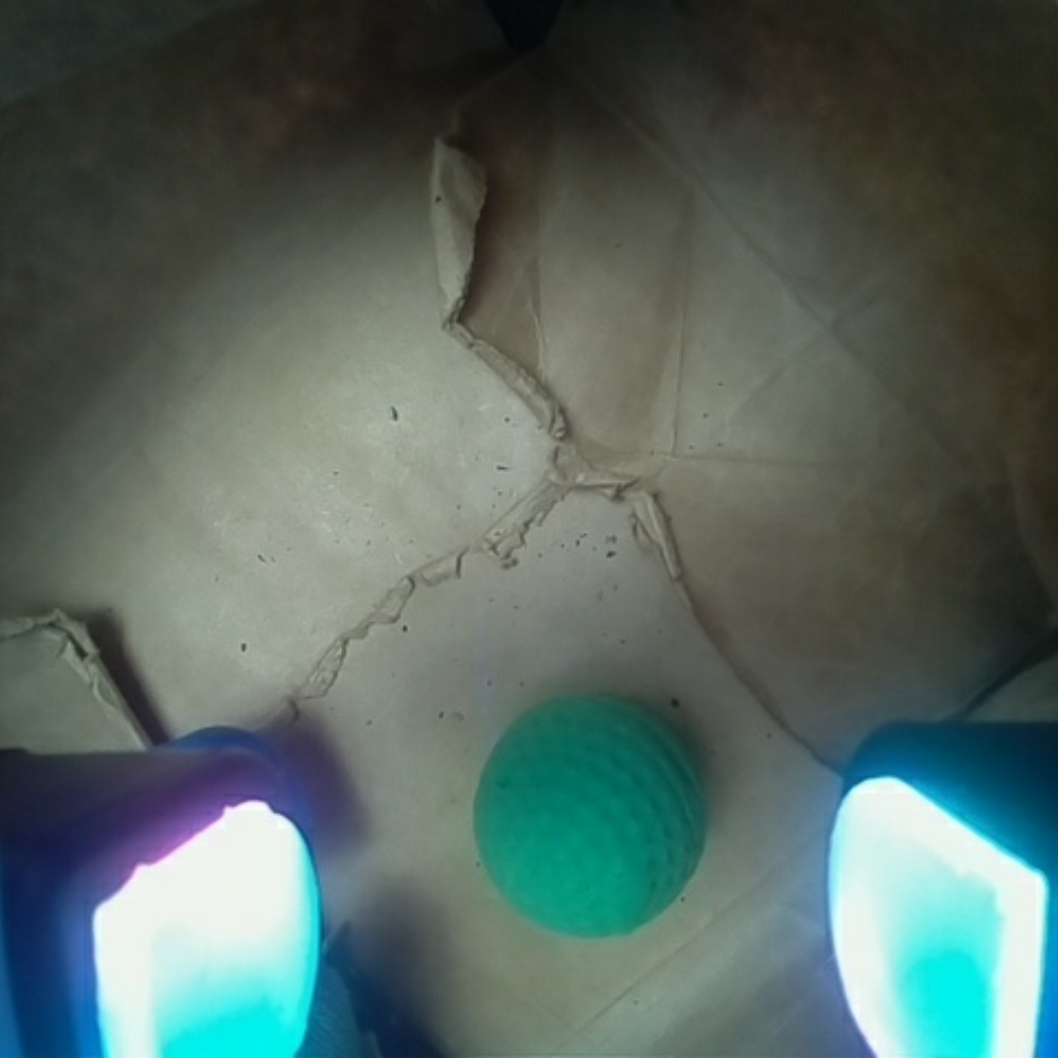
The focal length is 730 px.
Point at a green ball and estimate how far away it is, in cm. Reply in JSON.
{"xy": [594, 814], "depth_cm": 11.3}
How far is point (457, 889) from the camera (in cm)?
14.8
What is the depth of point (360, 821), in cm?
15.0
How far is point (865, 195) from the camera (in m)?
0.126
